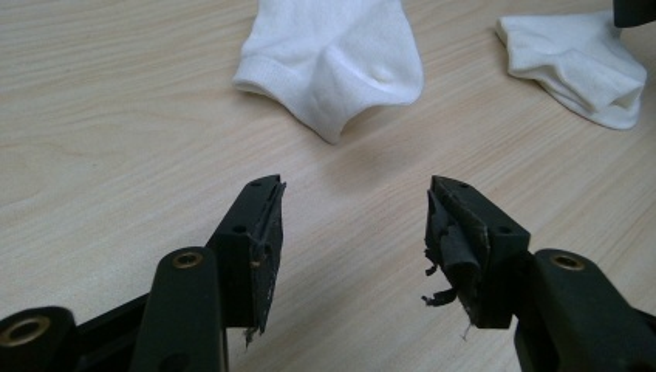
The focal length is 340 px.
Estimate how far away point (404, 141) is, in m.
0.18
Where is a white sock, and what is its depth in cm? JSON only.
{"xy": [331, 61], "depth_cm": 15.6}
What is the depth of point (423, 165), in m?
0.17
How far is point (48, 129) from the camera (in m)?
0.14
